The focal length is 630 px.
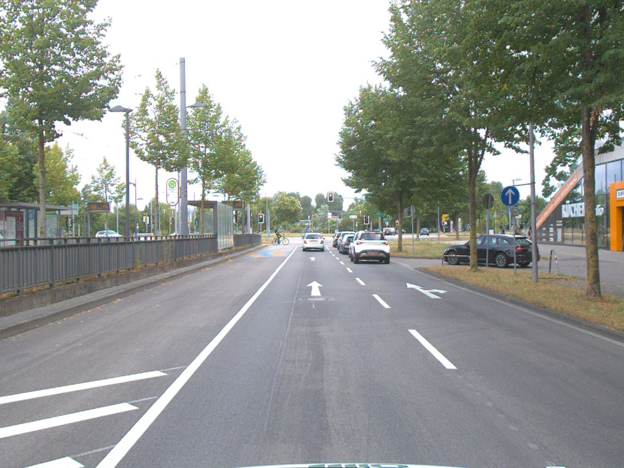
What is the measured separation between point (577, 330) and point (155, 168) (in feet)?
57.0

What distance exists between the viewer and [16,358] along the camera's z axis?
764 cm

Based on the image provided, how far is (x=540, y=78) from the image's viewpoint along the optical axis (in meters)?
16.0

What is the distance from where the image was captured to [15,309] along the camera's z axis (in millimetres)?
10570

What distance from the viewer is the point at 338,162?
142 feet

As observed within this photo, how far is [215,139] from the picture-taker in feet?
112

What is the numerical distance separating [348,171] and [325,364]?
38531mm

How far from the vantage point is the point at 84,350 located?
27.2 feet

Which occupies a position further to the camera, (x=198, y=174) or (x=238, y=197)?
(x=238, y=197)

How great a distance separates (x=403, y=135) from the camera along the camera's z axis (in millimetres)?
22575

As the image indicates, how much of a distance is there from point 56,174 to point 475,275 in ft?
103

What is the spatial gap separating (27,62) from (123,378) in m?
8.55

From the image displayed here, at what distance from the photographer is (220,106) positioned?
1327 inches

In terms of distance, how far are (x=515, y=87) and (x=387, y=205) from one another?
113ft

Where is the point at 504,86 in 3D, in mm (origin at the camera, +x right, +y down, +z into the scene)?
(4892, -3562, 15853)

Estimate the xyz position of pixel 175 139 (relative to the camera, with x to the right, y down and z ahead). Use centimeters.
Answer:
(-526, -346, 2441)

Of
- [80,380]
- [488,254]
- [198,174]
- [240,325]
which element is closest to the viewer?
[80,380]

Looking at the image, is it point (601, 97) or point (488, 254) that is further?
point (488, 254)

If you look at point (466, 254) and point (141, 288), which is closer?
point (141, 288)

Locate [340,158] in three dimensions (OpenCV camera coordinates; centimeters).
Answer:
(206, -514, 4522)

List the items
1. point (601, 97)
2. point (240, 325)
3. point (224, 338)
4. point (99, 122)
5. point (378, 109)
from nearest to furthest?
1. point (224, 338)
2. point (240, 325)
3. point (601, 97)
4. point (99, 122)
5. point (378, 109)

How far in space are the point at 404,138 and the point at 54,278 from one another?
13.5 m

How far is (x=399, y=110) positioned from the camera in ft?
74.5
